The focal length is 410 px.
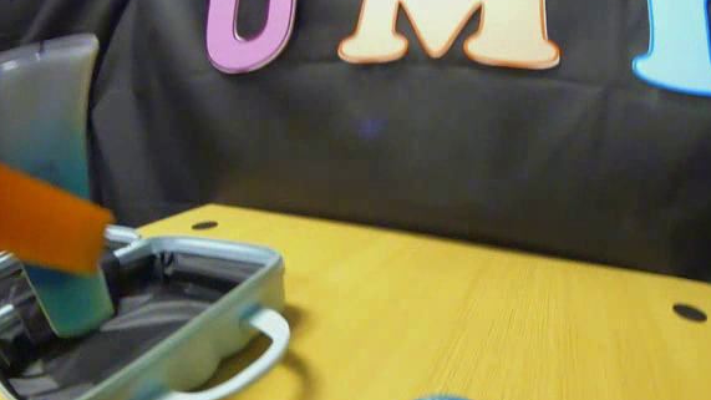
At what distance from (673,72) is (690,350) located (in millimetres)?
526

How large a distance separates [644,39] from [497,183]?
0.42 metres

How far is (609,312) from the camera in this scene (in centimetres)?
42.5

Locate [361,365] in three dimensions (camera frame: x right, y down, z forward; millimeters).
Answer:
(1, 173, 342)

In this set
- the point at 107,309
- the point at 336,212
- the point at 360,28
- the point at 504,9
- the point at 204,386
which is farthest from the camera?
the point at 336,212

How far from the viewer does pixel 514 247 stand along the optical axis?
660 millimetres

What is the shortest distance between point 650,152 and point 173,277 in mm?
761

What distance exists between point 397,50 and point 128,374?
0.66 metres

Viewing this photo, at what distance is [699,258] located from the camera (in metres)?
0.52

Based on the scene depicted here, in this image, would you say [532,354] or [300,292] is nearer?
[532,354]

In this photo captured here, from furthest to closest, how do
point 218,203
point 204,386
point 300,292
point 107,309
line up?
point 218,203, point 300,292, point 107,309, point 204,386

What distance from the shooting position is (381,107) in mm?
707

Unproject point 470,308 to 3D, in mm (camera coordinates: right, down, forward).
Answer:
(137, 147, 449)

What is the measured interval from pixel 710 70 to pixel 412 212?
0.64m

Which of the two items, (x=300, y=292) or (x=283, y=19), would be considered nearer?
(x=300, y=292)

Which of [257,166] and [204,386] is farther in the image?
[257,166]

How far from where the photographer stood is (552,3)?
57.3 centimetres

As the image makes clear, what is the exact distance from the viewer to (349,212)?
2.544 ft

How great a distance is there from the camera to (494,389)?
0.29 metres

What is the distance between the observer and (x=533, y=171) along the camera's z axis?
62.6 centimetres

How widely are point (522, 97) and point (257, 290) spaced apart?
53.1cm

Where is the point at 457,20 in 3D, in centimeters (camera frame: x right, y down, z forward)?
(15.5, -37.3, 63.3)

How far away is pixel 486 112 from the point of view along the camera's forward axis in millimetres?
642
